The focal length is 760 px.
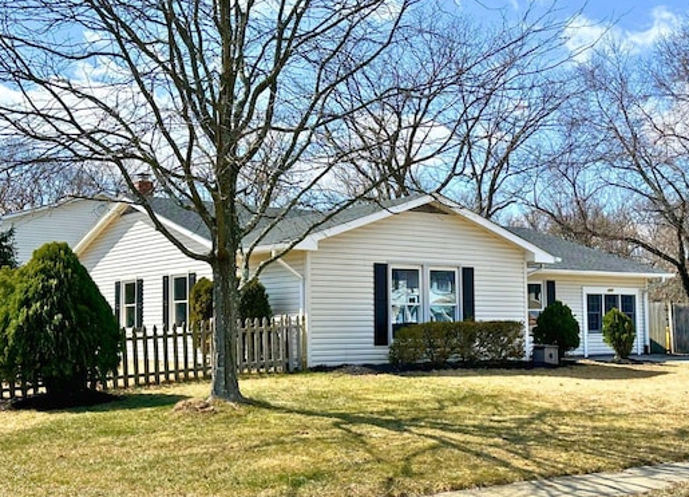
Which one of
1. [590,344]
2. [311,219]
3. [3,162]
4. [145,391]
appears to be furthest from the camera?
[590,344]

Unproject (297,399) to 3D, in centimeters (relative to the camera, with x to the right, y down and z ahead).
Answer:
(-75, 241, 1205)

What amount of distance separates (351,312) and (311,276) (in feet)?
4.62

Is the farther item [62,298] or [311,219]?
[311,219]

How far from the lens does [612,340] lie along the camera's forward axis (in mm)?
22316

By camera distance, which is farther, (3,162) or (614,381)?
(614,381)

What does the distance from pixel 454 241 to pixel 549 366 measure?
387 centimetres

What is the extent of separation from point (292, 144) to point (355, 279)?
7554 mm

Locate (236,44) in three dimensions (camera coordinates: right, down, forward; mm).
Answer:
(-1562, -2928, 11050)

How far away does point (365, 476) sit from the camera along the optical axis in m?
7.52

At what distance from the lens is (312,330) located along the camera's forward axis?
17210 millimetres

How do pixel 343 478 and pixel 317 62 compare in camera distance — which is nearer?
pixel 343 478

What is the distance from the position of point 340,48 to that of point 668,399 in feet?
27.3

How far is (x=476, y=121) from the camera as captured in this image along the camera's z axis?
33.7 feet

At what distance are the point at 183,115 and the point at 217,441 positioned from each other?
4.11m

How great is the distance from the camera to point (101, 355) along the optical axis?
40.5ft

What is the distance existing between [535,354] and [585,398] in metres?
7.31

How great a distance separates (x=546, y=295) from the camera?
78.7 ft

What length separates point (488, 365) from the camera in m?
18.1

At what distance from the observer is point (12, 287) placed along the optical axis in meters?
12.3

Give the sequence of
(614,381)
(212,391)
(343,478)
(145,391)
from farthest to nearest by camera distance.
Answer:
(614,381) → (145,391) → (212,391) → (343,478)

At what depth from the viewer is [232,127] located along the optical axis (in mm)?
10221

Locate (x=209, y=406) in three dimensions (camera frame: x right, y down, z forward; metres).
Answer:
(-1.90, 2.22, 10.64)
